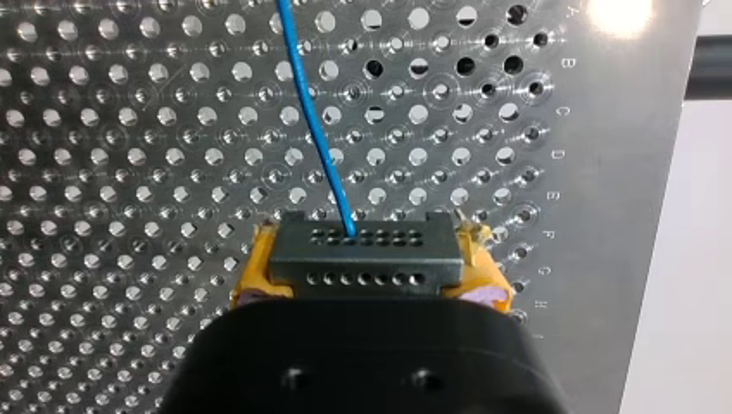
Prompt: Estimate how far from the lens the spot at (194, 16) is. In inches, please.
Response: About 9.1 in from the camera.

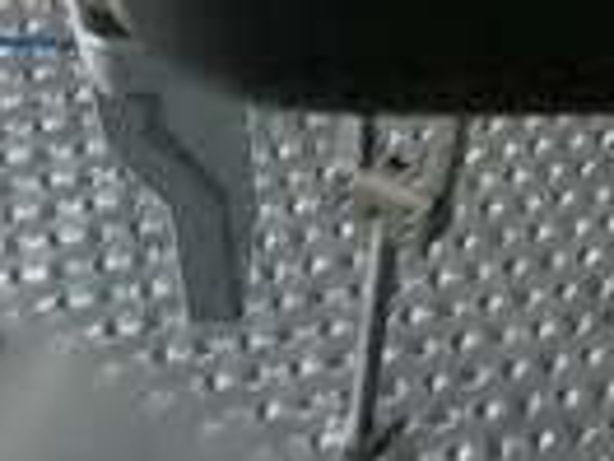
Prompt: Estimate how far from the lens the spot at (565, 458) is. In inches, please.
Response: About 17.7 in from the camera.

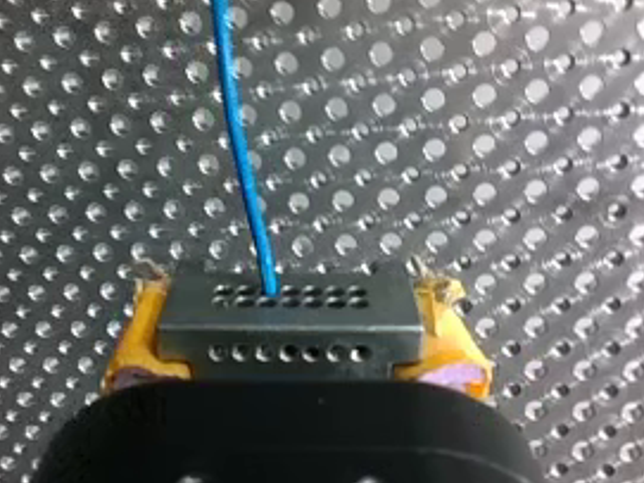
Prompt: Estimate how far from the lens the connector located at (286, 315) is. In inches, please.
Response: About 4.7 in from the camera.

